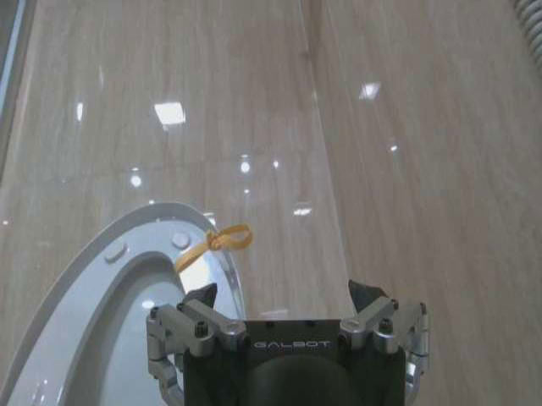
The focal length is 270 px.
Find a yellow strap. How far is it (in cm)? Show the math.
Position in the image: (223, 240)
Endpoints: (179, 257), (250, 230)
Span in the image = sqrt((250 - 179)^2 + (257 - 230)^2) = 76 px
True span: about 14.3 cm
Distance from the camera = focal length * true span / span in the image = 270 * 14.3 / 76 = 50.8 cm
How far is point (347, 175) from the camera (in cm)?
73.7
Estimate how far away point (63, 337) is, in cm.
44.8
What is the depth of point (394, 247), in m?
0.51
